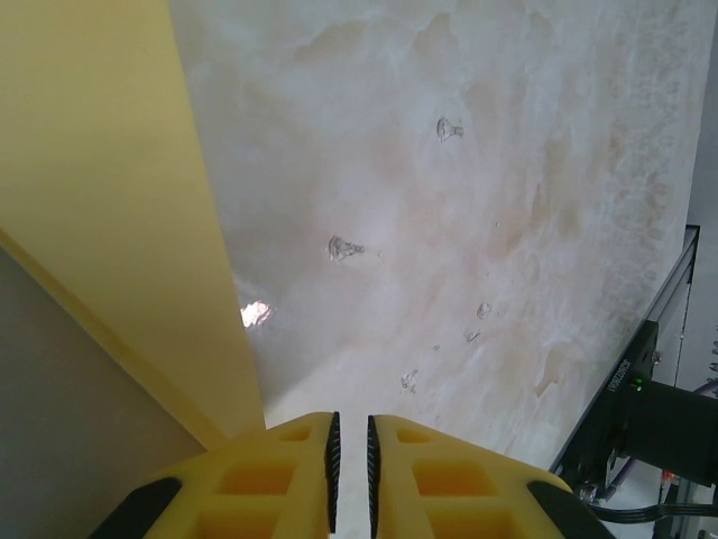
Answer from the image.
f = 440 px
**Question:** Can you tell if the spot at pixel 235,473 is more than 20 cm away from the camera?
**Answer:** No.

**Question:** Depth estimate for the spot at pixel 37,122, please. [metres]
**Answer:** 0.062 m.

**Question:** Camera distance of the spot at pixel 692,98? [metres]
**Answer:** 0.381 m.

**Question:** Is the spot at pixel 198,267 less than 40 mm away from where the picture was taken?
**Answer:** No.

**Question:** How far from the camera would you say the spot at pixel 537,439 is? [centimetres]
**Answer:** 24.2 cm.

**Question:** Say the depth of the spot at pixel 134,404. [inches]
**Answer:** 3.1 in.

